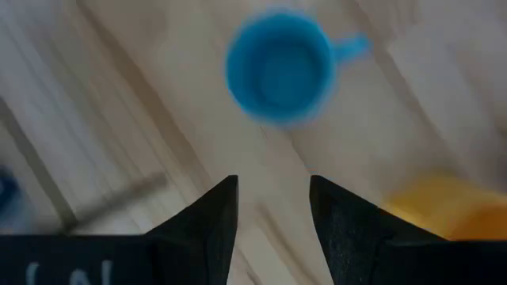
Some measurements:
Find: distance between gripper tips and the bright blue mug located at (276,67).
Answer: approximately 0.208 m
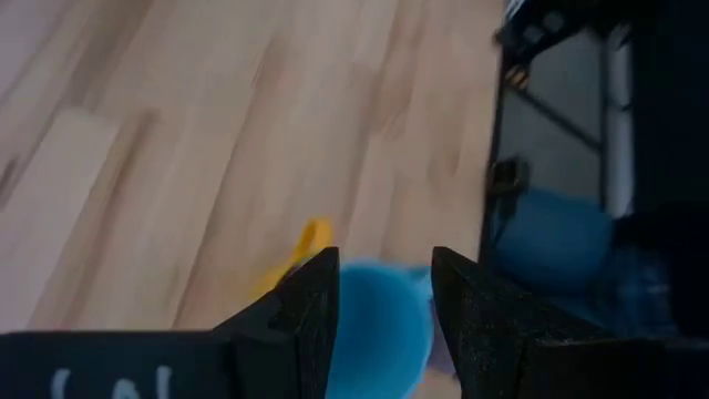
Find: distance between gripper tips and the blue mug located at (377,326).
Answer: approximately 0.133 m
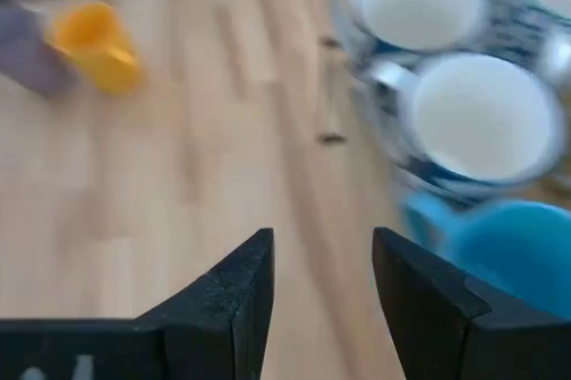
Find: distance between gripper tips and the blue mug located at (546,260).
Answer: approximately 0.171 m
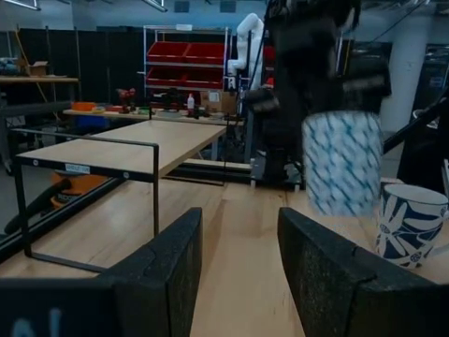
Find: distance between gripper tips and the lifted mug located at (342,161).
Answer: approximately 0.232 m
